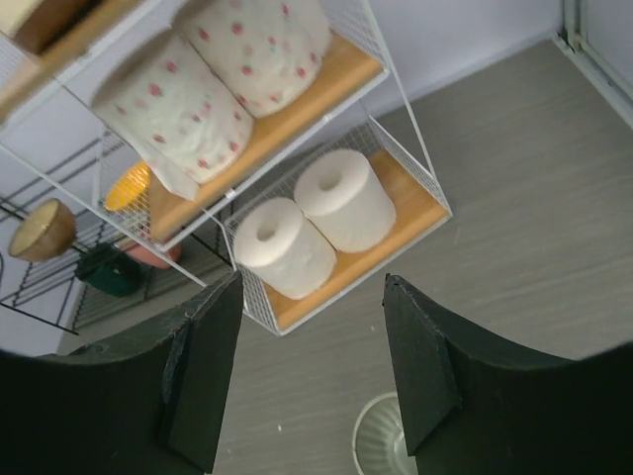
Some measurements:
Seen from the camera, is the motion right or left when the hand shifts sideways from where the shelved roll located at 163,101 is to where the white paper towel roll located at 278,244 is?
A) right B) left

A

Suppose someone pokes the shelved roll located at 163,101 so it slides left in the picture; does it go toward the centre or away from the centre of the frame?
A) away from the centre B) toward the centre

A

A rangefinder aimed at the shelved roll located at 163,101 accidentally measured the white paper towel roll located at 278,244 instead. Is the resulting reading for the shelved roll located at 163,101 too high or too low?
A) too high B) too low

A

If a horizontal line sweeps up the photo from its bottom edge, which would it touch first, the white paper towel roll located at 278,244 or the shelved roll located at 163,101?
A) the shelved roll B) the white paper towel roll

B

